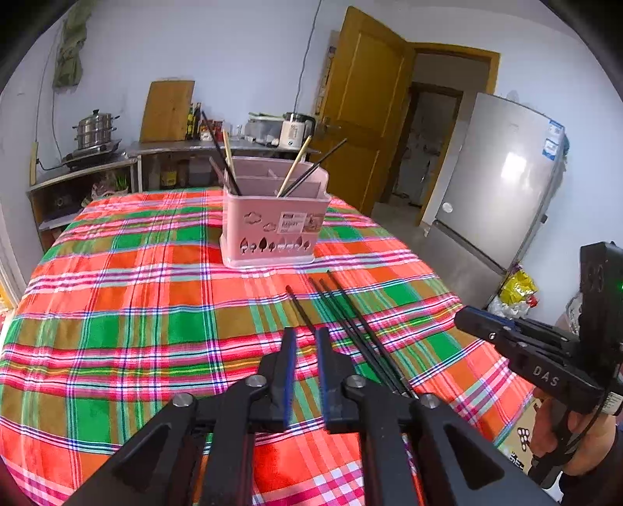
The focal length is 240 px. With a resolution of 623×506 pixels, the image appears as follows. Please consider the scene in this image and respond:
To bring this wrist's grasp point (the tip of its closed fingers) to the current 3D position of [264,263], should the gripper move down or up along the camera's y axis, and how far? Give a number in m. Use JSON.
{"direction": "up", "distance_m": 0.047}

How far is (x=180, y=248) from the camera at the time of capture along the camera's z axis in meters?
0.334

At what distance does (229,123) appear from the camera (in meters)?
1.411

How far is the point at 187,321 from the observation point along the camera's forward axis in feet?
0.790

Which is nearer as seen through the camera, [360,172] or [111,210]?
[111,210]

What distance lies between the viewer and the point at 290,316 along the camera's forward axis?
11.17 inches

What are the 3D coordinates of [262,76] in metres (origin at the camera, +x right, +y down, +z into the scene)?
(-0.336, -1.424, 1.285)

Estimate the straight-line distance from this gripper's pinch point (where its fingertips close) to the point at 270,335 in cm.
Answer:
13.7

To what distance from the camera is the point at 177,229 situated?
0.370 m

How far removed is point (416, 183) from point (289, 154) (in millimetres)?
2953

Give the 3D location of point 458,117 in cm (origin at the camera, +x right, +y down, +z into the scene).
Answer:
(183.6, -190.1, 205.4)

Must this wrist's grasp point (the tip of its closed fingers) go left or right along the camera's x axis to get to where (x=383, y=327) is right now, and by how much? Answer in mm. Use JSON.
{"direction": "right", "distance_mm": 99}

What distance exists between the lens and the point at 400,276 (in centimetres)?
40.3

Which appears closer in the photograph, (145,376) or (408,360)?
(145,376)

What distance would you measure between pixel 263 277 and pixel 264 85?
1.726 metres

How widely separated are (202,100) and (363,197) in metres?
1.592

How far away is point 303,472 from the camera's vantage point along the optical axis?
0.144m

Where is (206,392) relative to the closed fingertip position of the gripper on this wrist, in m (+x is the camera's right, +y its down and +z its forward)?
(-0.093, 0.075, 0.053)

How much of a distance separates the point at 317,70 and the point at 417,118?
2237 millimetres

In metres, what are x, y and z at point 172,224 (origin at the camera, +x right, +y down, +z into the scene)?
(-0.248, -0.088, 0.381)

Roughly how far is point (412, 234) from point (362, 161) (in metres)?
1.276

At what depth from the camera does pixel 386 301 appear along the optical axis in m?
0.344

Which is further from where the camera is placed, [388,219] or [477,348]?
[388,219]

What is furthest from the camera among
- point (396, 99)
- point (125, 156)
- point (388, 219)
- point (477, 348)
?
point (388, 219)

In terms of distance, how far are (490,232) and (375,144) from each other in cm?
130.2

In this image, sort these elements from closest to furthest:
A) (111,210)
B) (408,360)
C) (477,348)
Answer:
(408,360), (477,348), (111,210)

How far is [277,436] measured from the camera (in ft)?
0.550
